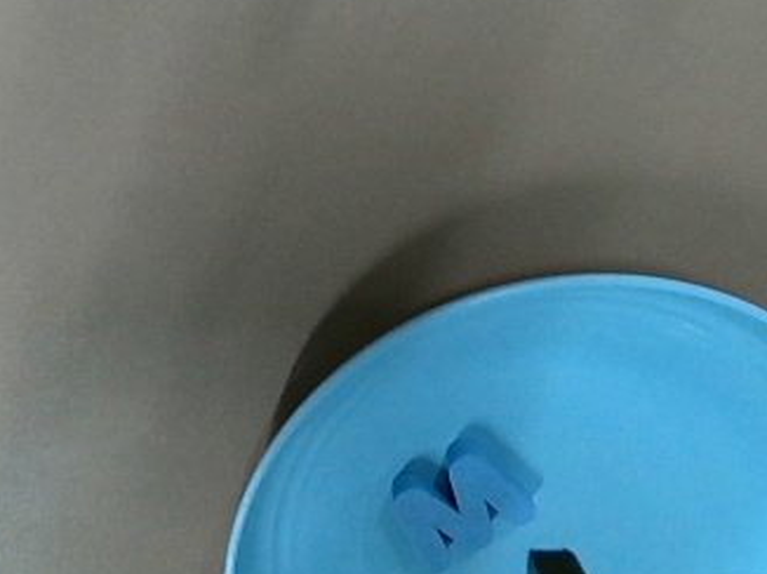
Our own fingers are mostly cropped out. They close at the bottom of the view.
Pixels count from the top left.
The Euclidean distance from the gripper fingertips to the blue plate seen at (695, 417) is 16 centimetres.
